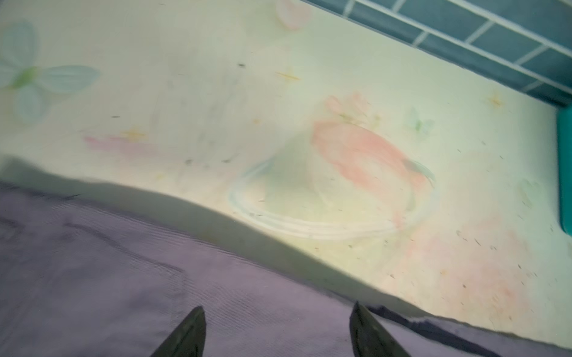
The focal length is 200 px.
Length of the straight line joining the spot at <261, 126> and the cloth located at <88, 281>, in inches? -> 9.2
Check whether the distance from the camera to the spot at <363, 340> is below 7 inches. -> Yes
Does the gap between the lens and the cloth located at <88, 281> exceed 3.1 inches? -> Yes
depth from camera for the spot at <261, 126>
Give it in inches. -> 10.2
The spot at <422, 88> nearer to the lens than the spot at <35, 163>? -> No
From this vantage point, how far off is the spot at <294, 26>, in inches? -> 12.0
